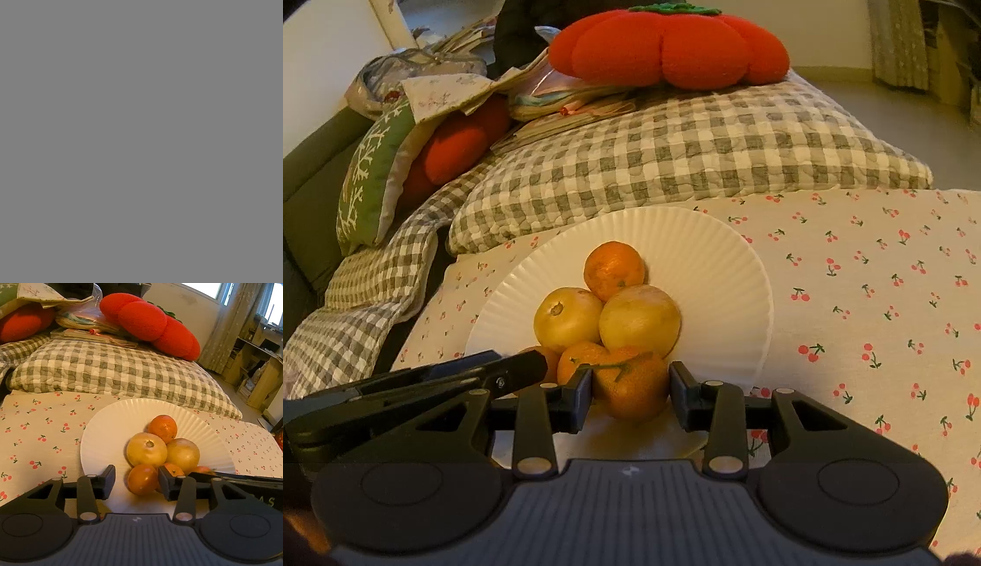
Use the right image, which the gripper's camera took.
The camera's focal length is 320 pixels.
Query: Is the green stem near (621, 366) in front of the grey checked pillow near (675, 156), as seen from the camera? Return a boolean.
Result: True
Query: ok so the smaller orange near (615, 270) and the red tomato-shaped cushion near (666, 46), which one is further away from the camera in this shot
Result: red tomato-shaped cushion
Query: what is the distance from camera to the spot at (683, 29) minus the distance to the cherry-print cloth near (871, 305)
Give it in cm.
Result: 11.5
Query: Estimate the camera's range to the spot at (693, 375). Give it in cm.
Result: 16.7
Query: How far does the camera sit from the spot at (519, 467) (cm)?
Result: 5.6
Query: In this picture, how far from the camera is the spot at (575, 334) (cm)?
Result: 19.9
